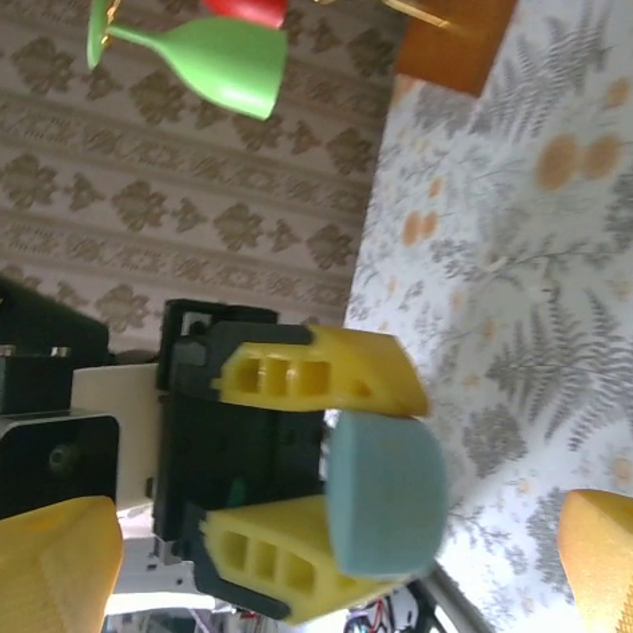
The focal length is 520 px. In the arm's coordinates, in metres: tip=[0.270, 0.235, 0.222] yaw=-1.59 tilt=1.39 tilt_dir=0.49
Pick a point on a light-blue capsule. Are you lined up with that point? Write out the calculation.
Light-blue capsule: pixel (386, 494)
Going straight down, the gripper lands: right of the image
Offset right in the image ≈ -0.020 m
Offset up in the image ≈ 0.012 m
Image right, in the arm's axes = (cos(yaw), sin(yaw)) = (cos(-1.59), sin(-1.59)) = (-0.019, -1.000)
Image up, in the arm's axes = (-sin(yaw), cos(yaw)) = (1.000, -0.019)
Move = offset right · image right + offset up · image up = -0.020 · (-0.019, -1.000) + 0.012 · (1.000, -0.019) = (0.012, 0.020) m
Target = tip + move = (0.270, 0.235) + (0.012, 0.020) = (0.282, 0.255) m
Distance to move = √(0.012² + 0.020²) = 0.023 m
Lined up (within 0.02 m)? 0.023 ≥ 0.02, so no
